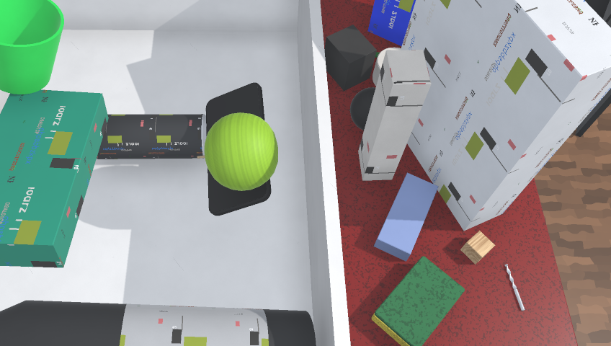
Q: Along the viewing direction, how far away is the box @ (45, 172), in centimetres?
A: ~53.1 cm
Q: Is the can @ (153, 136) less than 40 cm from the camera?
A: No
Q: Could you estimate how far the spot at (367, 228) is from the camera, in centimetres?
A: ~65.1 cm
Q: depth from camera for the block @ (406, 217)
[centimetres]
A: ~63.6 cm
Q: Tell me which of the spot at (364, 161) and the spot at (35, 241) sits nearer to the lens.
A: The spot at (35, 241)
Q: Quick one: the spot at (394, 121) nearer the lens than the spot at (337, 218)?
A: No
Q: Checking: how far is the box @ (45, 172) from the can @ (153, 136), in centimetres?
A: ~13.5 cm
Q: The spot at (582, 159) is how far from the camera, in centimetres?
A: ~145.4 cm
